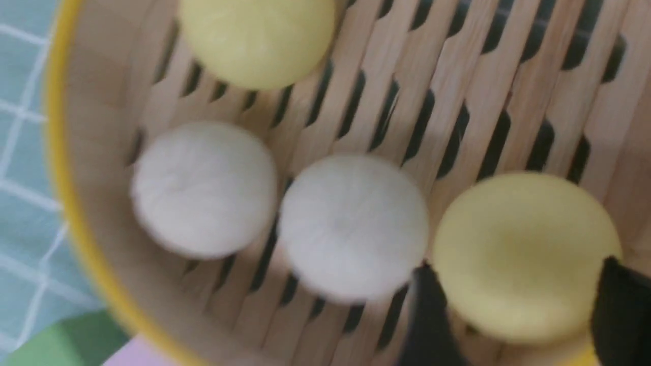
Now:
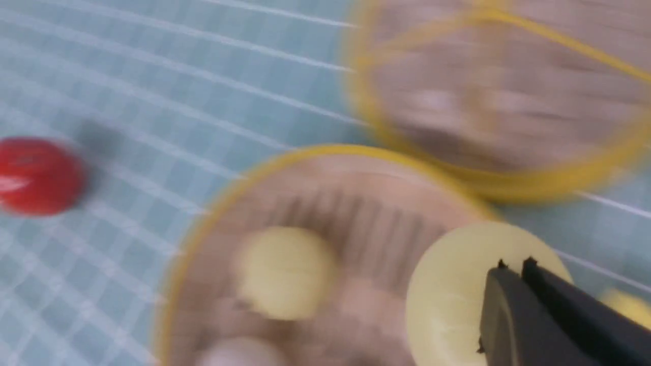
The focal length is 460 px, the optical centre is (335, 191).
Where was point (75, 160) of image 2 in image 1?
out of view
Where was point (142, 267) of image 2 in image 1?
[18, 72]
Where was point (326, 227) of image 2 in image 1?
out of view
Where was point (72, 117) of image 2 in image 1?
out of view
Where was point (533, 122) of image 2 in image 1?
out of view
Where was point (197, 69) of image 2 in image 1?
out of view
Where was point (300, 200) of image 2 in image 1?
out of view
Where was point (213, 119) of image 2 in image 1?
out of view
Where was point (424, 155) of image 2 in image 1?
out of view
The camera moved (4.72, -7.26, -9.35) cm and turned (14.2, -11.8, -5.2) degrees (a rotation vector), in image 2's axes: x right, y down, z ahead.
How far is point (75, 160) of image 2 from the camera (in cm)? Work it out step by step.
Same point in image 1: out of view, so can't triangulate
Estimated depth ≈ 41.8 cm
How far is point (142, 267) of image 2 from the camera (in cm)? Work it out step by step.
Same point in image 1: (18, 72)
Lens distortion: small
Without the rotation = (18, 72) rotated by (-14.2, 11.8, 5.2) degrees = (155, 175)
Parallax in y = 175 - 267 = -92 px
Pixels from centre = 175 - 191 = -16 px
Depth = (focal length * move down - pixels from centre * move ahead) / parallax = (460 * (-7.26) - (-16) * (-9.35)) / (-92) = (-3339.6 - 149.6) / (-92) = -3489.2 / (-92) = 37.9 cm
